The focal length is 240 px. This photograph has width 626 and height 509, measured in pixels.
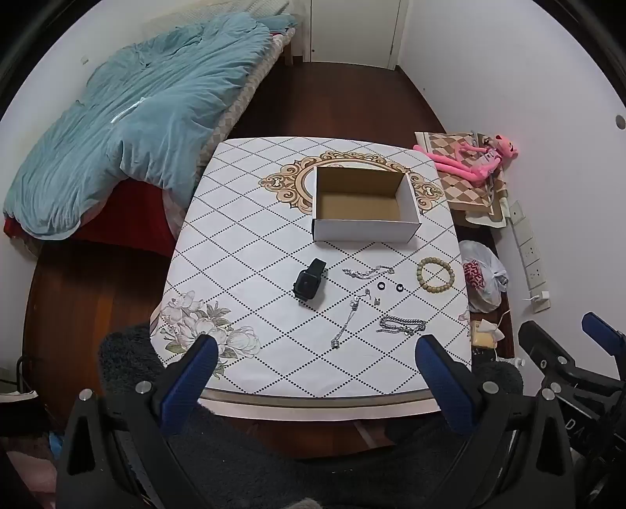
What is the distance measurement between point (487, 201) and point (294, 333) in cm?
94.7

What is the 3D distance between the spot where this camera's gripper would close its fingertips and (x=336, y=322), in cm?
25.5

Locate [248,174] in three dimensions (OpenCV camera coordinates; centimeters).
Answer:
(-15.1, -20.8, 50.2)

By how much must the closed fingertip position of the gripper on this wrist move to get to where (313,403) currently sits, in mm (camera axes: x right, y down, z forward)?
(-2, 178, 198)

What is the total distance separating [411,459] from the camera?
26.1 cm

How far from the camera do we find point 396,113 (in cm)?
138.8

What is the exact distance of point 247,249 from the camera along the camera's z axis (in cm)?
42.5

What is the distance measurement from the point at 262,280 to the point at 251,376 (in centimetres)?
16.1

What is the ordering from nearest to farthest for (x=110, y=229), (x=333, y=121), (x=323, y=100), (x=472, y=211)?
(x=110, y=229) → (x=472, y=211) → (x=333, y=121) → (x=323, y=100)

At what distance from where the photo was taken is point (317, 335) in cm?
36.9

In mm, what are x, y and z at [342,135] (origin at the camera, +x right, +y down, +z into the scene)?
(159, -748, 1234)

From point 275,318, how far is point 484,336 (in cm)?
78.9

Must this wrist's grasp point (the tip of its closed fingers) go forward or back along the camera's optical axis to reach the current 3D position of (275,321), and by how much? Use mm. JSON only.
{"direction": "forward", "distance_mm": 245}

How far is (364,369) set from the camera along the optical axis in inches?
13.67

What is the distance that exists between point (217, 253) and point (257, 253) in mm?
78

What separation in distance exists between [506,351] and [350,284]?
2.790ft

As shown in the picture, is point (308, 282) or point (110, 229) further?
point (110, 229)

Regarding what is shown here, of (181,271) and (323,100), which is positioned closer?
(181,271)

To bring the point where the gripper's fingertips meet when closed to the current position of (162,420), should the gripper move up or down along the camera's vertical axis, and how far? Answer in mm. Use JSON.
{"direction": "down", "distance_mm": 17}

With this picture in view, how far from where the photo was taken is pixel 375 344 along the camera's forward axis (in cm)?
36.3

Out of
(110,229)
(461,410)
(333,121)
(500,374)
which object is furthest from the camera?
(333,121)

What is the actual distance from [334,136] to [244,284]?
3.771 feet

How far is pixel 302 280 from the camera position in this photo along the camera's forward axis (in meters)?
0.354

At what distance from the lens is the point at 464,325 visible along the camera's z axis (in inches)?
14.67

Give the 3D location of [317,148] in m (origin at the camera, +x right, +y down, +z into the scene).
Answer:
(0.006, -0.287, 0.539)

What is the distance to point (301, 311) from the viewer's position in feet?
1.257

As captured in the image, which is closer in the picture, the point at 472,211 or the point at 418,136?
the point at 472,211
